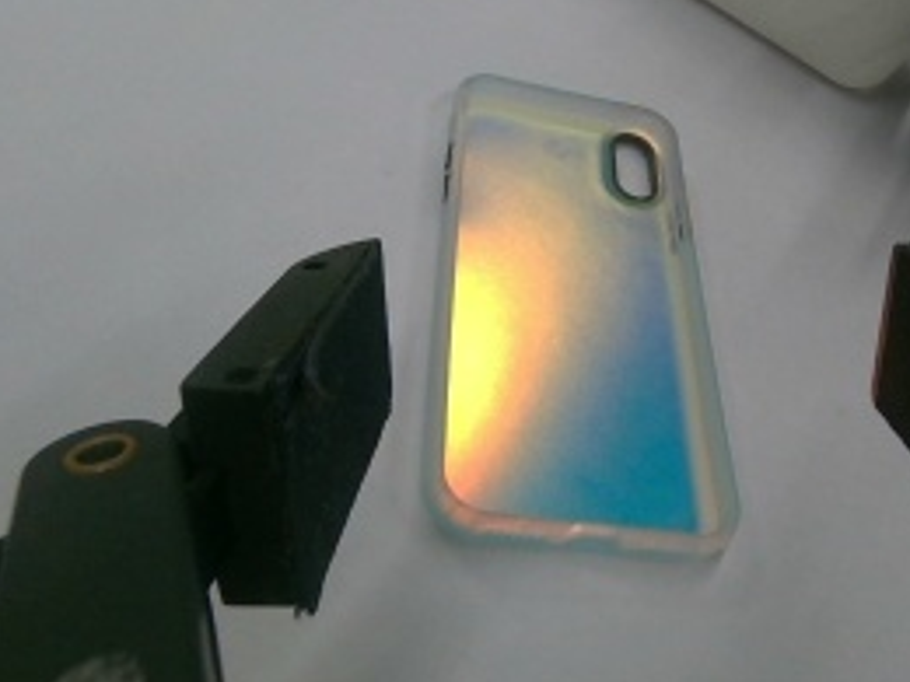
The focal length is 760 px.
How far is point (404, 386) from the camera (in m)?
0.181
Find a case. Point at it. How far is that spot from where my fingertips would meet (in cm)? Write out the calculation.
Where the fingertips would meet: pixel (624, 297), depth ≈ 11.2 cm
Case: pixel (575, 337), depth ≈ 20.5 cm
Forward = object depth − fingertip depth = 20.5 − 11.2 = 9.3 cm
Right of the fingertips ≈ -0.5 cm
Down from the fingertips ≈ 1.3 cm
Total distance = √(forward² + right² + down²) = √(9.3² + (-0.5)² + 1.3²) = 9.4 cm
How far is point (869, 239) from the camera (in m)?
0.271
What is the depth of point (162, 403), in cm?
16.1
